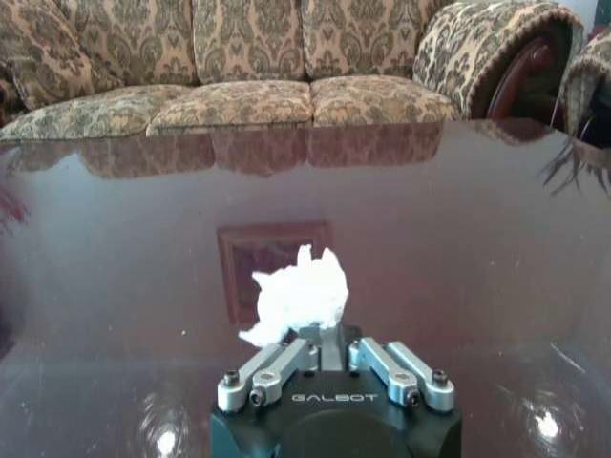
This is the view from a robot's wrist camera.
### I'm trying to tell which is farther from the camera, pixel (339, 107) or pixel (73, 82).
pixel (73, 82)

### I'm trying to tell which is farther from the camera, pixel (583, 246) or pixel (554, 21).
pixel (554, 21)

### I'm trying to tell which is farther from the camera, pixel (320, 31) or pixel (253, 304).
pixel (320, 31)

### Tell me the distance from the viewpoint to pixel (59, 93). Report lengths in millimeters. Digits only.
1218

### Say how far pixel (59, 93) is from pixel (253, 304). Report lengths in millimeters. Digits only.
1388

